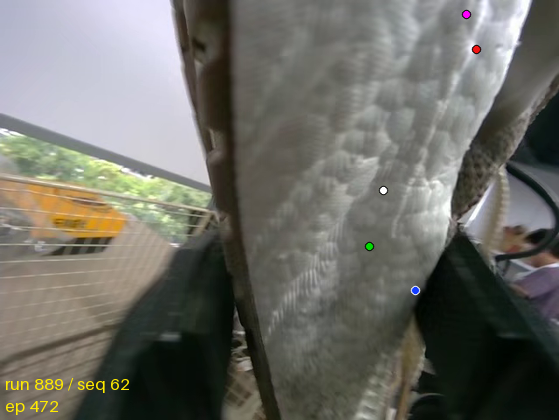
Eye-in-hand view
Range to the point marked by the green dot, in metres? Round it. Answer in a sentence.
The scene depth at the point marked by the green dot is 0.06m.

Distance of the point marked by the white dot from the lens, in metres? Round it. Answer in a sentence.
The distance between the lens and the point marked by the white dot is 0.06m.

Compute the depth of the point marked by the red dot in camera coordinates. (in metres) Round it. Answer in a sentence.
The camera's distance to the point marked by the red dot comes out to 0.06m.

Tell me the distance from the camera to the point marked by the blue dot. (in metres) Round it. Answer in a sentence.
Along the camera's viewing axis, the point marked by the blue dot is 0.07m out.

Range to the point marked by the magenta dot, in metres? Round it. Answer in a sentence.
The image puts the point marked by the magenta dot at a depth of 0.06m.

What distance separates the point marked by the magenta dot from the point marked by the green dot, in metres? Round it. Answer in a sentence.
The Euclidean distance from the point marked by the magenta dot to the point marked by the green dot measures 0.04m.

